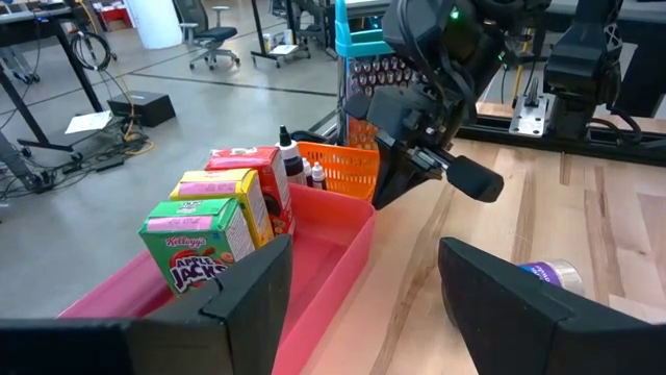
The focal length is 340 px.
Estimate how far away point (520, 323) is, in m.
0.067
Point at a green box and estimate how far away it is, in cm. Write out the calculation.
Pixel: (198, 250)
Opposite edges: (153, 258), (241, 209)
Span in the image = √((241 − 153)² + (258 − 209)²) = 101 px
Physical span ≈ 8.5 cm
Depth = focal length × physical span ÷ span in the image = 340 × 8.5 ÷ 101 = 28.6 cm
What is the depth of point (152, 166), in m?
2.410
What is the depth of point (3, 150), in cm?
214.9
